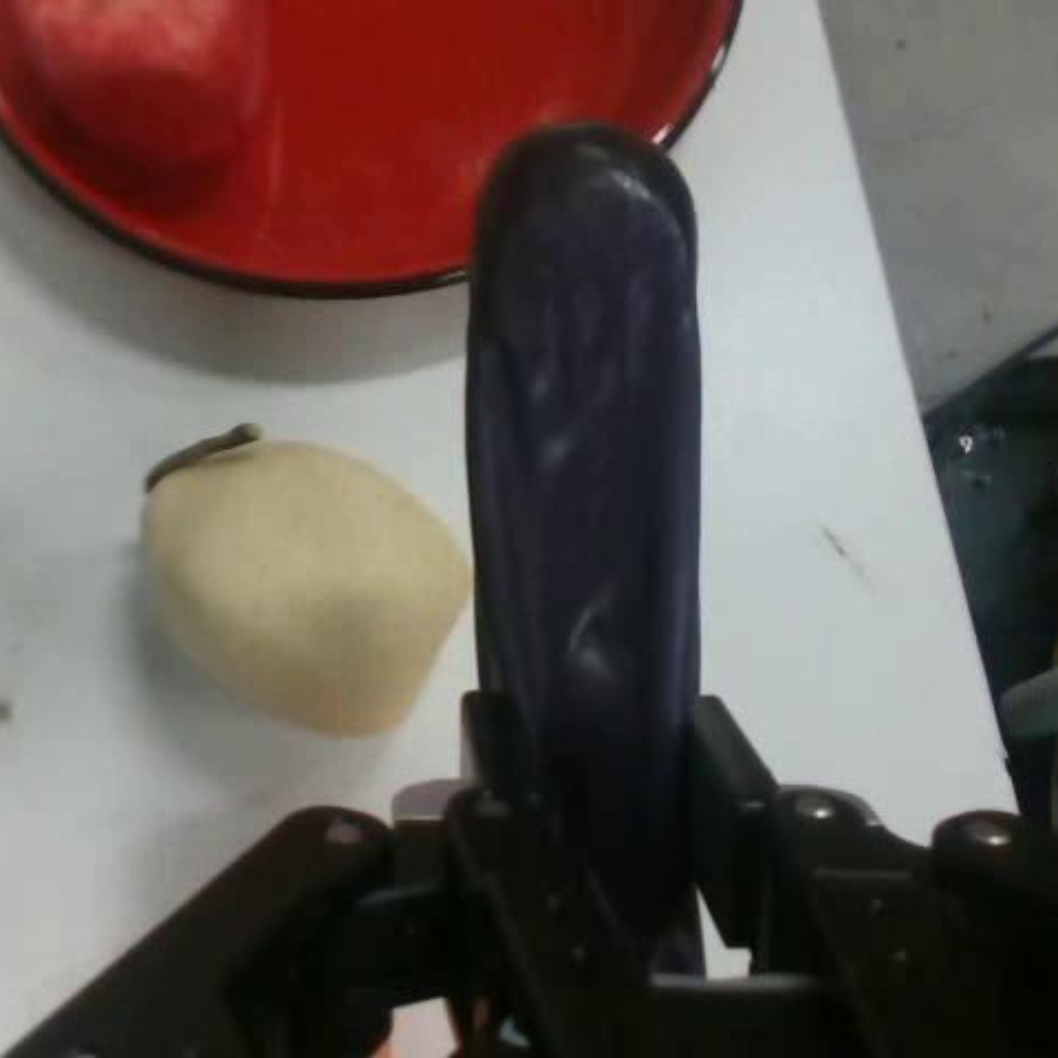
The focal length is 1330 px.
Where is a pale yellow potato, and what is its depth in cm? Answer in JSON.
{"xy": [307, 583], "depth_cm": 32.1}
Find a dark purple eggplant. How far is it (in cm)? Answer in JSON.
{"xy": [585, 505], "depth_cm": 17.1}
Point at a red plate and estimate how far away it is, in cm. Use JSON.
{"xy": [424, 177], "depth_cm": 41.2}
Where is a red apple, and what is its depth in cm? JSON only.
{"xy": [146, 78], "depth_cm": 37.0}
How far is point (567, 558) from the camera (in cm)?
17.2
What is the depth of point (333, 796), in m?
0.366
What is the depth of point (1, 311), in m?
0.407
